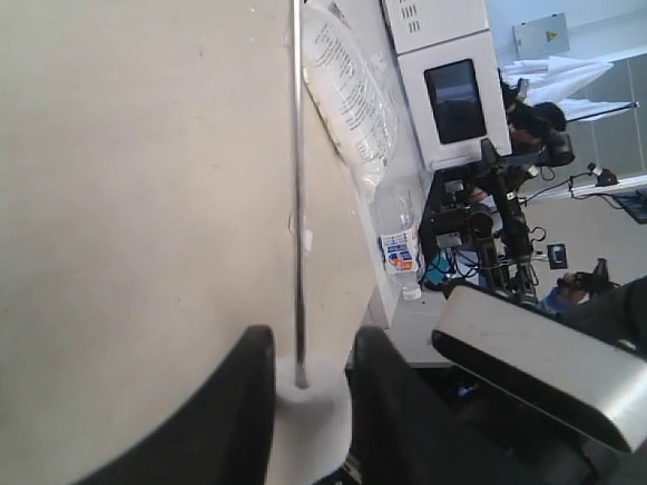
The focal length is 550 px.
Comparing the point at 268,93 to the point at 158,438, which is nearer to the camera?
the point at 158,438

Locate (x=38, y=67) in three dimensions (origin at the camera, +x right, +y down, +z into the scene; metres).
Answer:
(-0.156, -0.096, 0.296)

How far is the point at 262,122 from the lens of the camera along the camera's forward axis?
1.864 ft

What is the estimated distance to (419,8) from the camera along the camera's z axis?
1399 millimetres

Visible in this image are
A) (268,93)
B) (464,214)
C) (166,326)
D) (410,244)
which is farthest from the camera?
(464,214)

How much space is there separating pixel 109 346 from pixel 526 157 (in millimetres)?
1310

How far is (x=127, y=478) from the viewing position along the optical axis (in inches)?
2.54

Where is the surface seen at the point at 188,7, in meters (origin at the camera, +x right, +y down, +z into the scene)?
(-0.117, -0.205, 0.468)

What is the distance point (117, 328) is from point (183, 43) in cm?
25.3

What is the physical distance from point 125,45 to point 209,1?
0.168 meters

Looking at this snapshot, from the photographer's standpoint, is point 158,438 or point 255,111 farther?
point 255,111

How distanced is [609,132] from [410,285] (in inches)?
206.13

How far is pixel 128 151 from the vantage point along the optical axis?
0.354 metres

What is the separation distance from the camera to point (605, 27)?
5114mm

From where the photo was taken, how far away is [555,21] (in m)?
5.220

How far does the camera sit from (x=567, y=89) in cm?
357.7

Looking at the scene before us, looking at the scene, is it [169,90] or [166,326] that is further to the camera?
[169,90]

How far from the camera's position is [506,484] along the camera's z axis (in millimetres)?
66

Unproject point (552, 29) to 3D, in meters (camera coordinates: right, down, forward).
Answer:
(2.189, -2.039, 5.248)

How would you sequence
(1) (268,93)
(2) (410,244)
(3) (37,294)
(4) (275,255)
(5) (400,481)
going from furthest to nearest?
(2) (410,244), (1) (268,93), (4) (275,255), (3) (37,294), (5) (400,481)

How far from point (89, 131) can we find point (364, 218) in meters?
0.579

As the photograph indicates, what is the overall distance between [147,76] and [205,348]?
20.1 cm

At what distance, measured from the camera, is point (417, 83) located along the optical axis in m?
1.494
